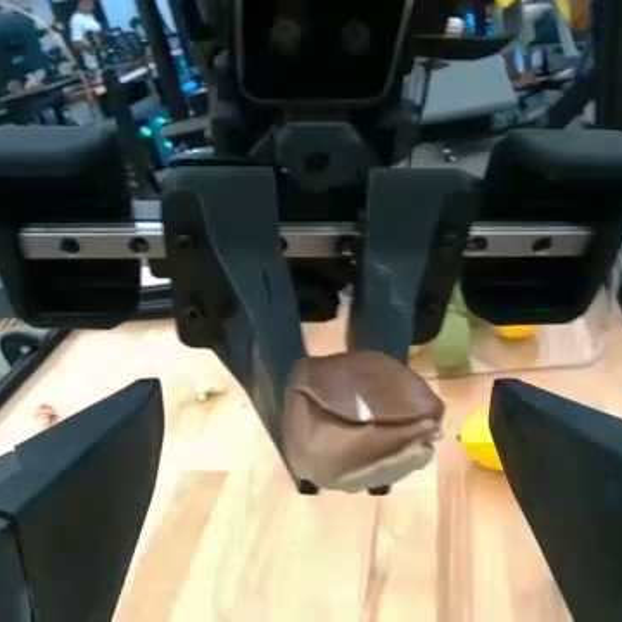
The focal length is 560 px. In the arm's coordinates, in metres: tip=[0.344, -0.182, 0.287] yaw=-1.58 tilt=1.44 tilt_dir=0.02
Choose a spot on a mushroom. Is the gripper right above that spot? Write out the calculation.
Mushroom: at (363, 420)
Where the gripper would land: (329, 414)
Error right in the image ~ 0.006 m
Error up in the image ~ -0.017 m
Image right, in the arm's axes = (cos(yaw), sin(yaw)) = (cos(-1.58), sin(-1.58)) = (-0.009, -1.000)
Image up, in the arm's axes = (-sin(yaw), cos(yaw)) = (1.000, -0.009)
Move = error right * image right + error up * image up = 0.006 * (-0.009, -1.000) + (-0.017) * (1.000, -0.009) = (-0.017, -0.006) m
Target = tip + move = (0.344, -0.182) + (-0.017, -0.006) = (0.327, -0.188) m
Distance to move = sqrt((-0.017)**2 + (-0.006)**2) = 0.018 m
Lined up (within 0.02 m)? 0.018 < 0.02, so yes
